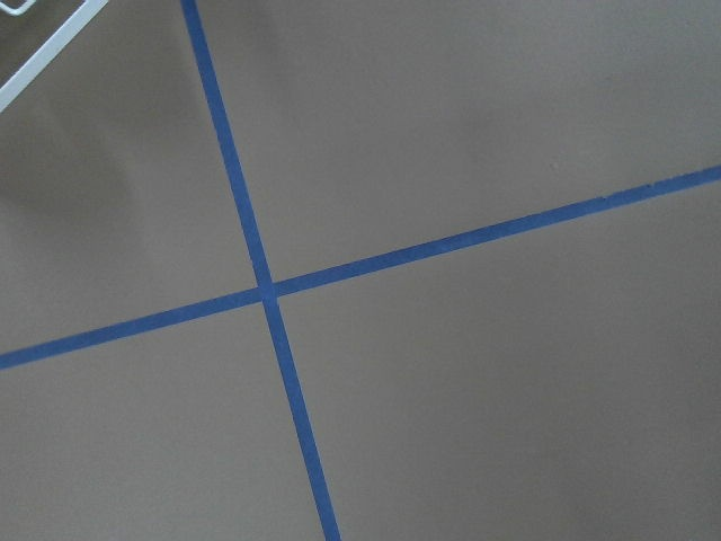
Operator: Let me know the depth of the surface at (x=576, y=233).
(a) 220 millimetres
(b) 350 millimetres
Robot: (b) 350 millimetres
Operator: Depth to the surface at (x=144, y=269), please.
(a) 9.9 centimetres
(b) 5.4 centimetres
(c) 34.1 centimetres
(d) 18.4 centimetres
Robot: (c) 34.1 centimetres
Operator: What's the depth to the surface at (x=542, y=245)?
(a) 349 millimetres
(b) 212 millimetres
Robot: (a) 349 millimetres
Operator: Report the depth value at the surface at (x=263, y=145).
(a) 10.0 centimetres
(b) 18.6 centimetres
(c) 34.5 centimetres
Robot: (c) 34.5 centimetres
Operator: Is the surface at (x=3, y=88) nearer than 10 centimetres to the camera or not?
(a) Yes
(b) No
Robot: (b) No
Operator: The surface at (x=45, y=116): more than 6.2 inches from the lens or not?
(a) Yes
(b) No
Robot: (a) Yes
